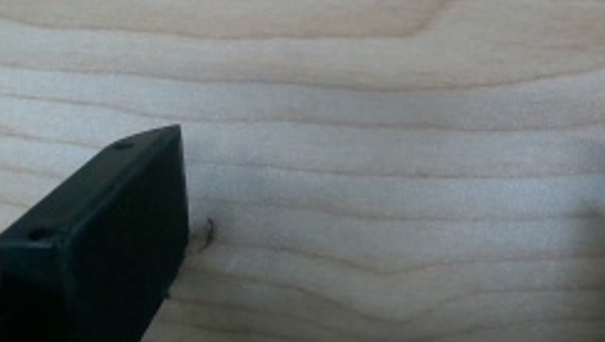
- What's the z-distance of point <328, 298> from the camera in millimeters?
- 97 millimeters
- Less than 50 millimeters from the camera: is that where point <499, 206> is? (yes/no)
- No
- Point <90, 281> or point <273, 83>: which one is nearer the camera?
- Point <90, 281>
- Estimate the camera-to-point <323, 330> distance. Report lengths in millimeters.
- 95 millimeters
